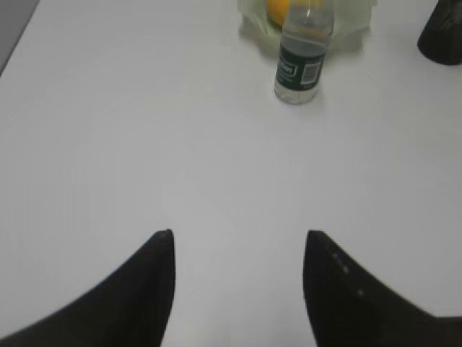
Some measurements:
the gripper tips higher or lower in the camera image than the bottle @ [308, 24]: lower
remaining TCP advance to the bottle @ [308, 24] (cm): 32.6
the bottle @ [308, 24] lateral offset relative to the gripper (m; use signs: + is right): 0.081
